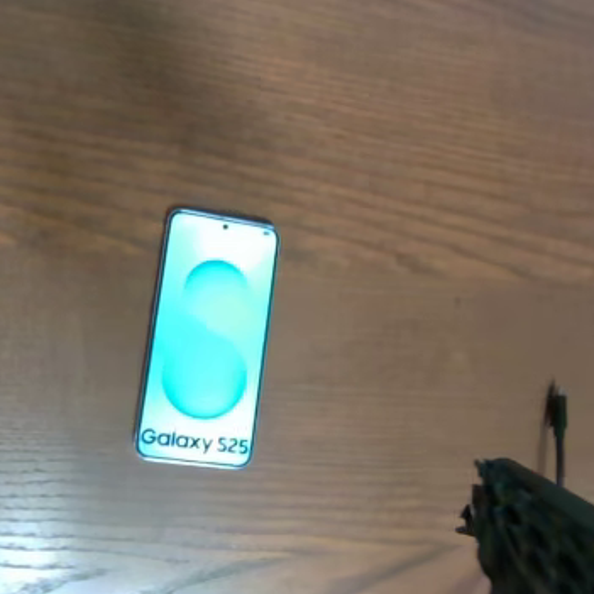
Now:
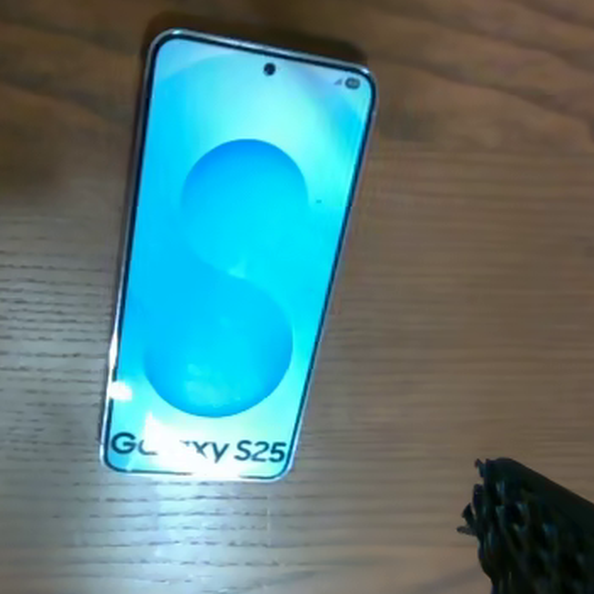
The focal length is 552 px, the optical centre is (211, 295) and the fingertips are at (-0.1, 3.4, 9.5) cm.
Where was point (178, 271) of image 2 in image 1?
[182, 329]
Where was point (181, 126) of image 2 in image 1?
[183, 253]
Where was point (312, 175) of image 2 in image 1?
[250, 279]
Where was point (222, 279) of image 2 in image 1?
[206, 334]
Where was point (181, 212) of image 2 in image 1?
[184, 296]
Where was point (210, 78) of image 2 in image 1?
[197, 231]
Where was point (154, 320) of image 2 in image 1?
[169, 357]
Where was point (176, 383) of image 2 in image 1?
[181, 396]
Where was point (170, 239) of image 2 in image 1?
[177, 311]
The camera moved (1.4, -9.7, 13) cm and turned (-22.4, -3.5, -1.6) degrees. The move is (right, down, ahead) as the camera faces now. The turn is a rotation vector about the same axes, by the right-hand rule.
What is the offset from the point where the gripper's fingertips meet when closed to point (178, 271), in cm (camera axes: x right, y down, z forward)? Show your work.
In image 1: (182, 329)
Lens distortion: small
Corrected for the turn = (182, 329) rotated by (22.4, 3.5, 1.6) degrees = (218, 106)
Disparity in y = 106 − 271 = -165 px
Pixels from centre = 106 − 295 = -189 px
Depth = (focal length × move down − pixels from centre × move ahead) ÷ disparity = (552 × (-9.7) − (-189) × 13) ÷ (-165) = (-5354.4 − (-2457)) ÷ (-165) = -2897.4 ÷ (-165) = 17.6 cm
Right of the camera = (x − centre x) × depth ÷ focal length = (178 − 211) × 17.6 ÷ 552 = -1.1 cm
Down from the camera = (y − centre y) × depth ÷ focal length = (271 − 295) × 17.6 ÷ 552 = -0.8 cm
From the fingertips = (right, down, depth) − fingertips = (-1.1, -0.8, 17.6) − (-0.1, 3.4, 9.5) = (-1.0, -4.2, 8.1) cm
Is that point where the fingertips would close? no
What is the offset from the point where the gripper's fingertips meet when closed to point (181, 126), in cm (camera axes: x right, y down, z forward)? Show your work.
In image 1: (183, 253)
Lens distortion: small
Corrected for the turn = (183, 253) rotated by (22.4, 3.5, 1.6) degrees = (221, 17)
Disparity in y = 17 − 126 = -109 px
Pixels from centre = 17 − 295 = -278 px
Depth = (focal length × move down − pixels from centre × move ahead) ÷ disparity = (552 × (-9.7) − (-278) × 13) ÷ (-109) = (-5354.4 − (-3614)) ÷ (-109) = -1740.4 ÷ (-109) = 16.0 cm
Right of the camera = (x − centre x) × depth ÷ focal length = (181 − 211) × 16.0 ÷ 552 = -0.9 cm
Down from the camera = (y − centre y) × depth ÷ focal length = (126 − 295) × 16.0 ÷ 552 = -4.9 cm
From the fingertips = (right, down, depth) − fingertips = (-0.9, -4.9, 16.0) − (-0.1, 3.4, 9.5) = (-0.8, -8.3, 6.5) cm
Is that point where the fingertips would close? no
